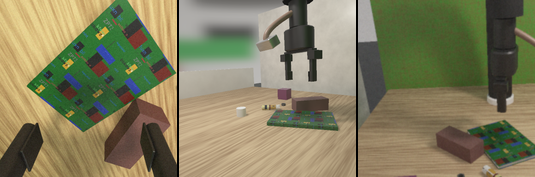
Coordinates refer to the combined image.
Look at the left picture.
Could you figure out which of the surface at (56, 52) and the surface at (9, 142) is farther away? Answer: the surface at (9, 142)
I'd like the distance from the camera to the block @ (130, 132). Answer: 217 millimeters
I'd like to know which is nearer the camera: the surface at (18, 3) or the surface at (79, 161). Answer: the surface at (18, 3)
